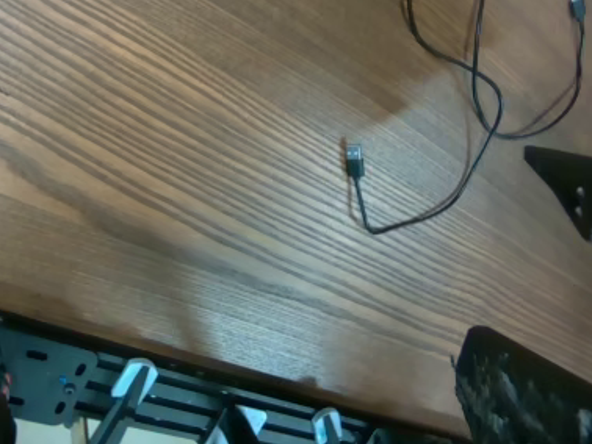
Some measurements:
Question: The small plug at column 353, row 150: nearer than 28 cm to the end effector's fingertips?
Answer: No

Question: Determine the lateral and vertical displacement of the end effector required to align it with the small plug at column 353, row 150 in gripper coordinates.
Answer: Right by 11.0 cm, down by 10.6 cm

